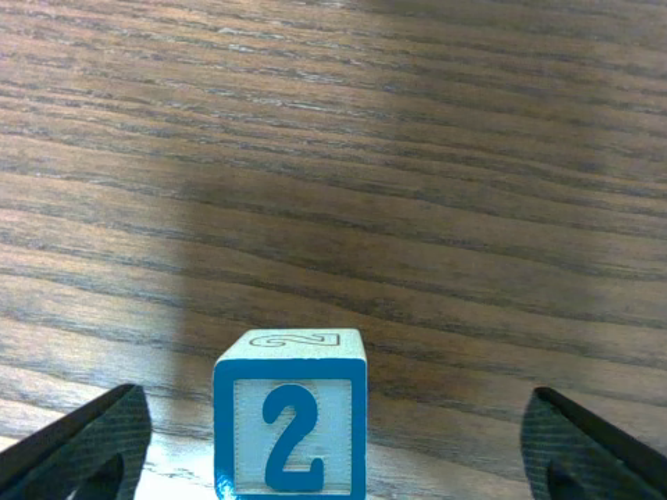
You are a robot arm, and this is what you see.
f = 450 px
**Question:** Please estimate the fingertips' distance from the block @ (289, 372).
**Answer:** 1.6cm

